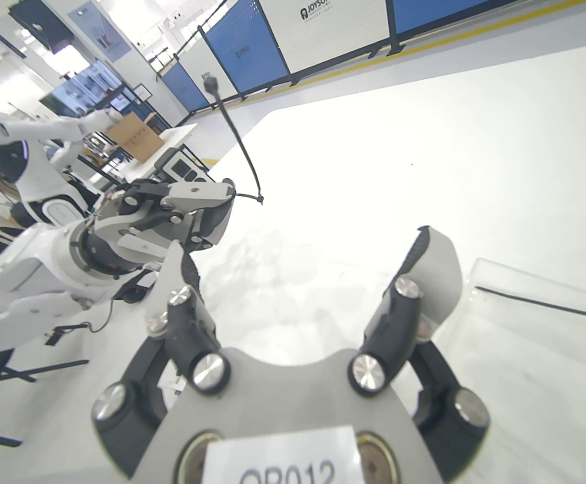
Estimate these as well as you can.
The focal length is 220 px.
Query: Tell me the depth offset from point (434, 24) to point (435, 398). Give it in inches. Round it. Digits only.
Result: -62
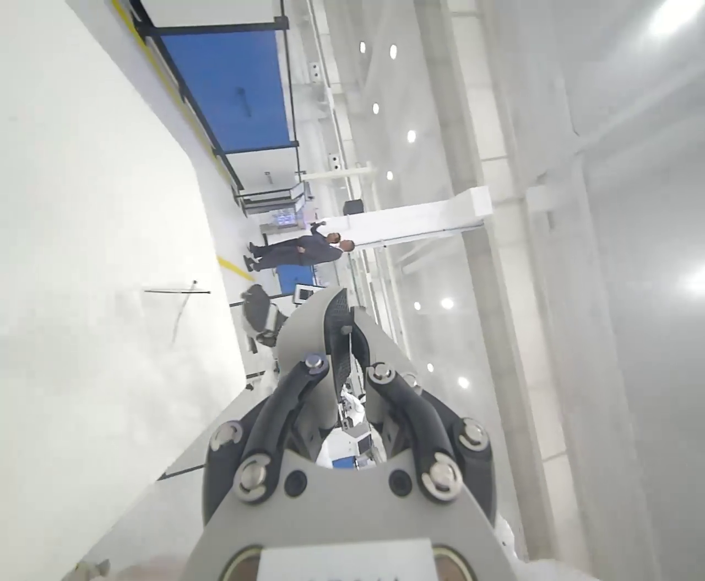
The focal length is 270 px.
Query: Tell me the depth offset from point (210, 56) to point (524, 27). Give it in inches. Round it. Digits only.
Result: 20
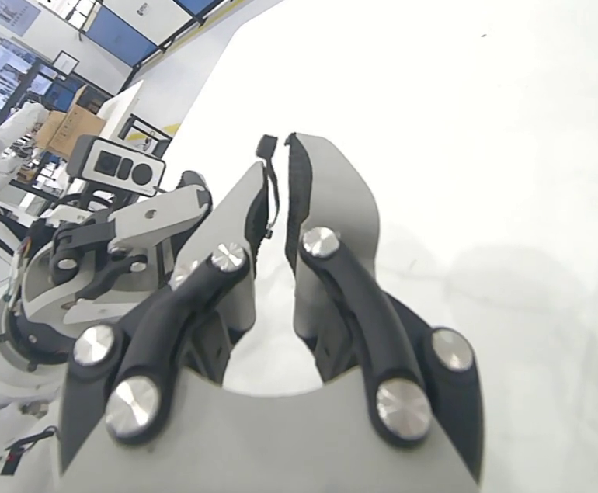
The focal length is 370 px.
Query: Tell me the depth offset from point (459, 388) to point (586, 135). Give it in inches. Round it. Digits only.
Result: 4
